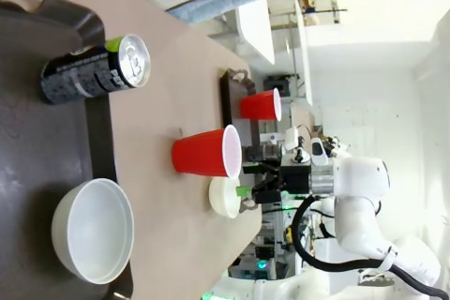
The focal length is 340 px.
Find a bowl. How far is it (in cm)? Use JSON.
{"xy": [92, 222], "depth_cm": 38.1}
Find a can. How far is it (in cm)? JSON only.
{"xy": [97, 71], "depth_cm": 29.9}
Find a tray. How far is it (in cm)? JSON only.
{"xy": [3, 154], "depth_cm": 29.2}
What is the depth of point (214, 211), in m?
0.796
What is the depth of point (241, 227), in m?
0.983
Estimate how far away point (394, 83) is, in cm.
435.5
